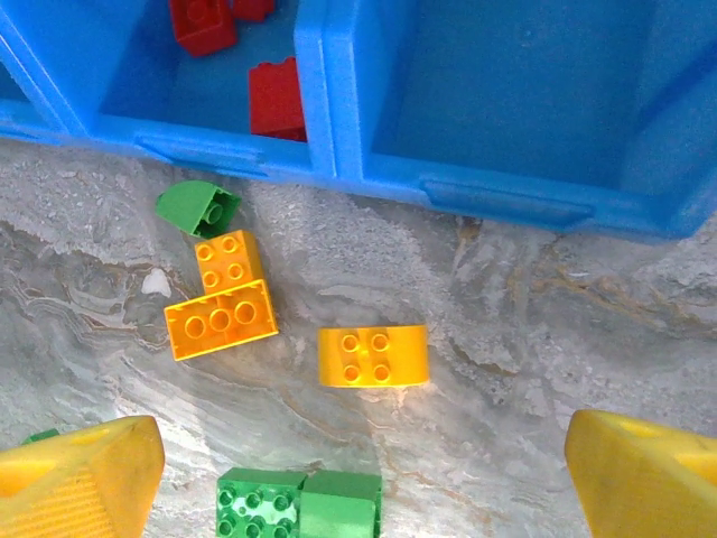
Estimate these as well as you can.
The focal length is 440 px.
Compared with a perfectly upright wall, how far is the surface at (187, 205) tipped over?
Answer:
Approximately 90°
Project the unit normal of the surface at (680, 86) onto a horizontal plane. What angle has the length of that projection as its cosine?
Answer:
Approximately 1°
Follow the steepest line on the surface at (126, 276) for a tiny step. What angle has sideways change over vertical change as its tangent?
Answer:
Approximately 90°
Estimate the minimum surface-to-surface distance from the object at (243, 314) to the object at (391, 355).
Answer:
Approximately 23 mm
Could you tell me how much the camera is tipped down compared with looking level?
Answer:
Approximately 78°
